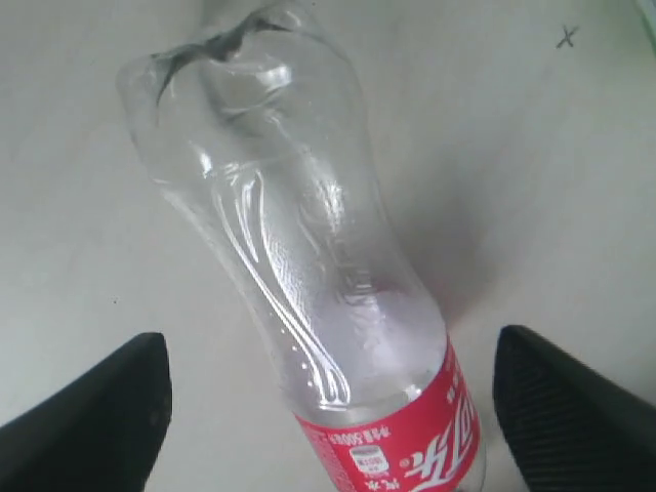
How far is the spot at pixel (591,138) from me, looking through this camera? Use cm. Just the number.
Answer:
21.0
Report the depth value at the spot at pixel (605,355). Use cm. Just the number.
Answer:
26.4
Depth to the spot at pixel (219,290), please. Use cm. Just the number.
Answer:
19.8
the depth at the spot at pixel (242,375)? Use cm. Just the number.
Answer:
21.6
How far back from the lens is the spot at pixel (459,49)? Use cm. Just the number.
Answer:
18.2
What distance is there between the spot at pixel (459,49) and the spot at pixel (413,85)? Use cm. Just the number.
Answer:
2.0
What is the distance between the camera and the spot at pixel (413,85)? Use cm. Just the number.
Answer:
18.3
Let me know whether the spot at pixel (521,158) is farther from the camera than 10 cm.
Answer:
yes
